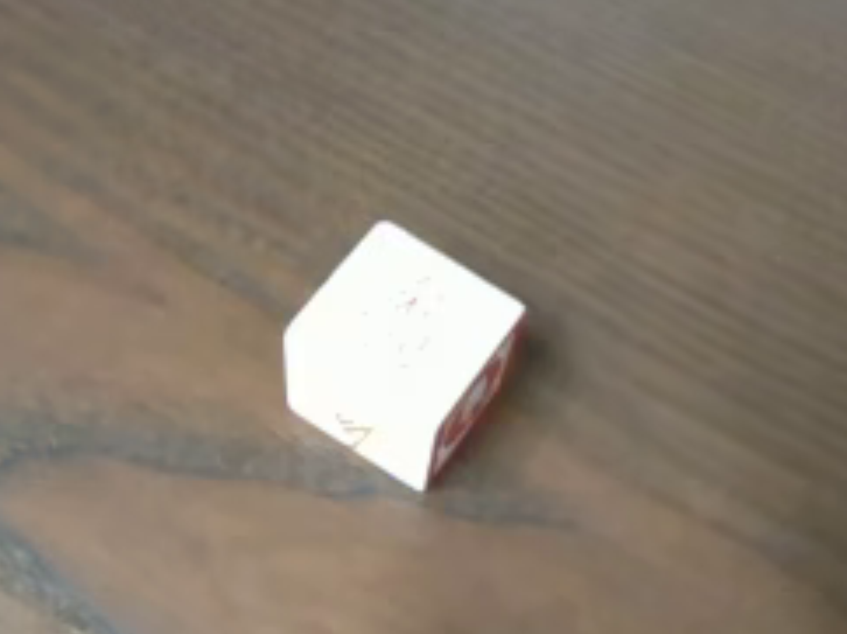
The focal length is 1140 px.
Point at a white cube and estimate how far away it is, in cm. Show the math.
Position in the image: (404, 331)
Opposite edges: (340, 438), (457, 263)
Apparent size = √((457 − 340)² + (438 − 263)²) = 211 px
True size ≈ 3.8 cm
Distance = focal length × true size ÷ apparent size = 1140 × 3.8 ÷ 211 = 20.5 cm
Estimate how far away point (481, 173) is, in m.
0.24
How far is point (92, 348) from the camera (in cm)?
20.9
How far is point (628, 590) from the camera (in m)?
0.21
